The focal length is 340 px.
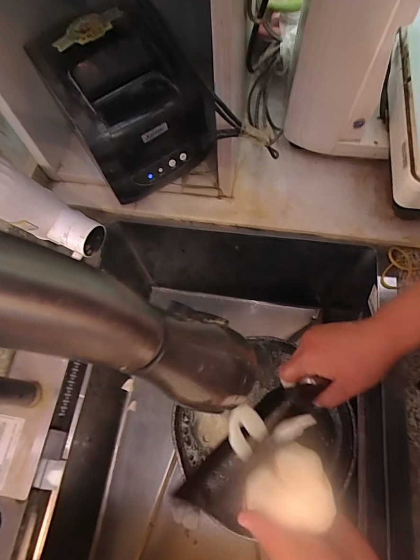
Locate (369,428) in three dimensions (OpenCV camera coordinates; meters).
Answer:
(0.197, 0.183, 0.426)

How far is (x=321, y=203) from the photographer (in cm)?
47.0

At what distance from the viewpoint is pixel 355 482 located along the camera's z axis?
41.5 centimetres

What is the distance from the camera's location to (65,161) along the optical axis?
1.601ft

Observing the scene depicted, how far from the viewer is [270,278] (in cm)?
59.3

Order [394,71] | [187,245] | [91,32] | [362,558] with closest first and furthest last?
[362,558] → [91,32] → [394,71] → [187,245]

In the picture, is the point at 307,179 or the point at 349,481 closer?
the point at 349,481

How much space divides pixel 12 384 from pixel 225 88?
362 mm

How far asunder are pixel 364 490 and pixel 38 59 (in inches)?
23.87

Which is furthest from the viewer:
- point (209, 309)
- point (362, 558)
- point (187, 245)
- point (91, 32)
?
point (209, 309)

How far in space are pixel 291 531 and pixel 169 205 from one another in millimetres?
392

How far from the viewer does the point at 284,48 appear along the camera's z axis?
51.0 cm

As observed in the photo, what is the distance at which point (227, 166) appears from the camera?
41.9 cm

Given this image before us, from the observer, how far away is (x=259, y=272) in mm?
580

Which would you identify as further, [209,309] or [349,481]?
[209,309]

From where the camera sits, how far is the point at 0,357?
1.376 ft

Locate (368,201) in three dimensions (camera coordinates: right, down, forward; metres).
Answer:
(0.213, -0.106, 0.462)

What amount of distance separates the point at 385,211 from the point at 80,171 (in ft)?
1.407

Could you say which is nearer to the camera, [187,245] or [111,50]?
[111,50]

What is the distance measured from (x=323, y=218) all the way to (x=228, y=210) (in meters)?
0.127

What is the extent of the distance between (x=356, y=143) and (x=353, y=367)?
11.43 inches

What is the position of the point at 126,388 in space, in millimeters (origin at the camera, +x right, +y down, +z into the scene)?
(-150, 194, 609)

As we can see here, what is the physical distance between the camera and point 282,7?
0.544 meters
